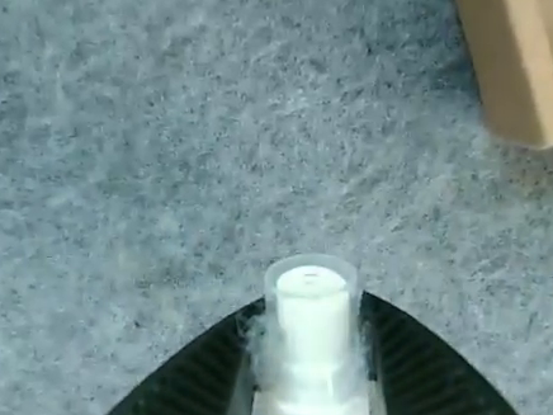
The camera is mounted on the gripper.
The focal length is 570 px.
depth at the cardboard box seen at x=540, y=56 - 102 millimetres
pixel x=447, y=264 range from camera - 155 millimetres
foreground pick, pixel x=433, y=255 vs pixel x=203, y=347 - pixel x=203, y=347
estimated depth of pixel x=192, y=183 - 156 millimetres
